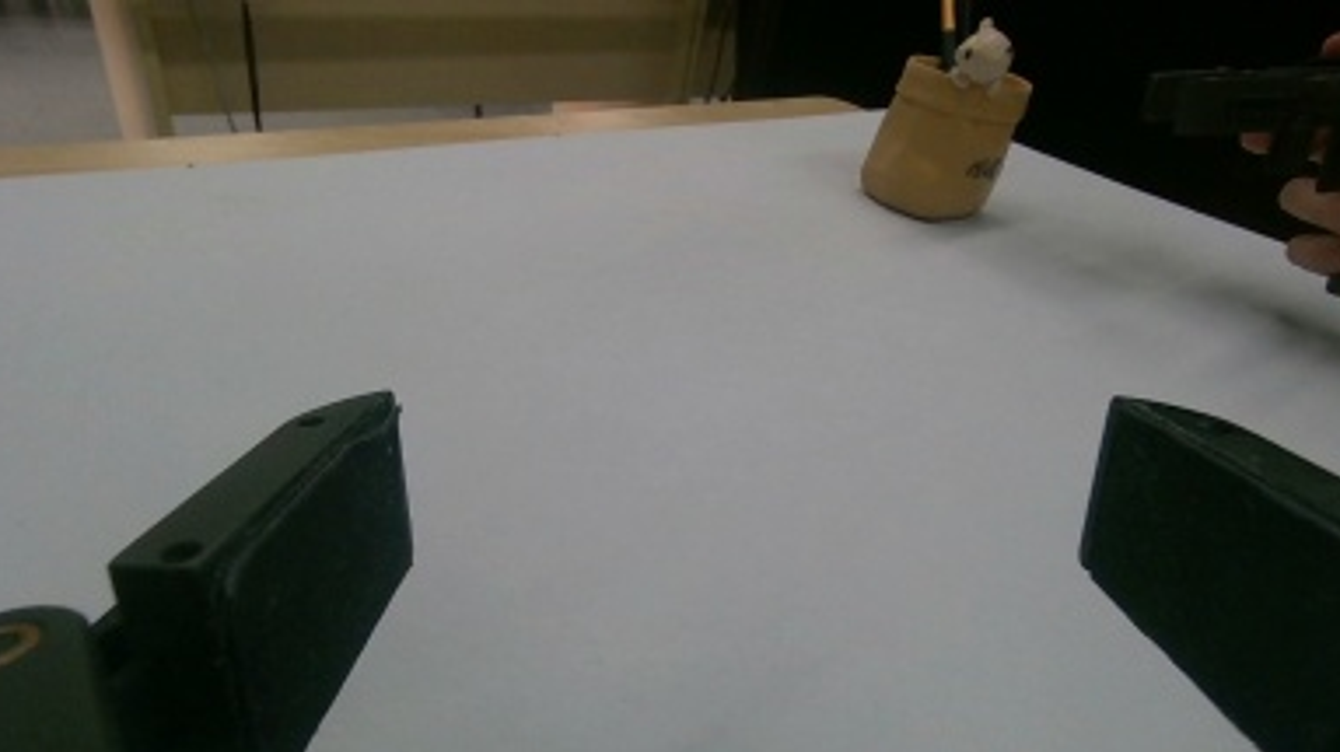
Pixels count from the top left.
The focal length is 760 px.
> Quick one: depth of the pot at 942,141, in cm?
It's about 42.3 cm away.
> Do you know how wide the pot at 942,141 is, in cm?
Around 7.5 cm across.
